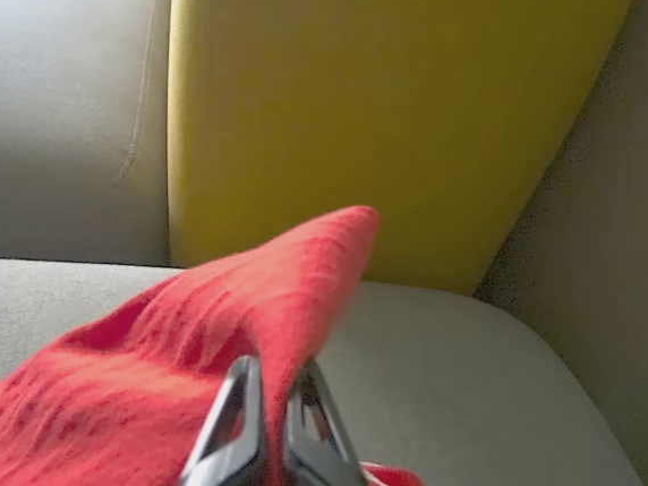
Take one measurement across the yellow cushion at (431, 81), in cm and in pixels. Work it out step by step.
Real size ≈ 30.7 cm
Edges: (170, 81), (591, 81)
Size in pixels = 591 − 170 = 421 px
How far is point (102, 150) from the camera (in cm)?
54.3
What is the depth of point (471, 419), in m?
0.328
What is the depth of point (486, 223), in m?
0.477
